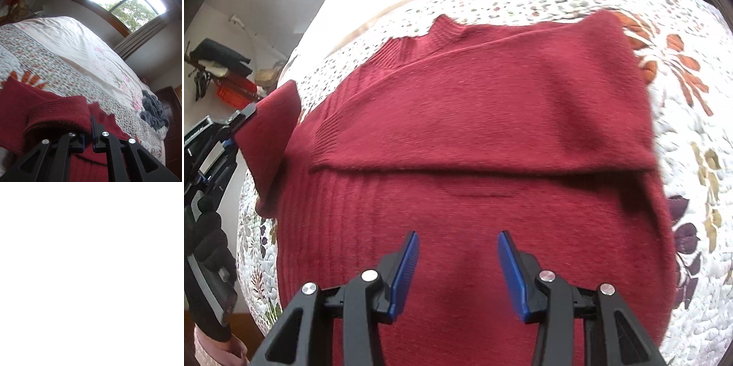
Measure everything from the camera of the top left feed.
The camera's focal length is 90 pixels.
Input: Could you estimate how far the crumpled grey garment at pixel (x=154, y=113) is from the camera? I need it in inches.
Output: I'd estimate 28.8 in.
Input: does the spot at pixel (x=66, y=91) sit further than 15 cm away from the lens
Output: yes
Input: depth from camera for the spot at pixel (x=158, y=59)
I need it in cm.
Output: 133.0 cm.
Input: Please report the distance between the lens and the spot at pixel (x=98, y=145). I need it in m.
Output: 0.063 m, roughly.
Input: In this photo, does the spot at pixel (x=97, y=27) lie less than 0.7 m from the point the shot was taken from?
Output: no
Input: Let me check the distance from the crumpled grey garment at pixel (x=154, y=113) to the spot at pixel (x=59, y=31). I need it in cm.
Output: About 116.7 cm apart.
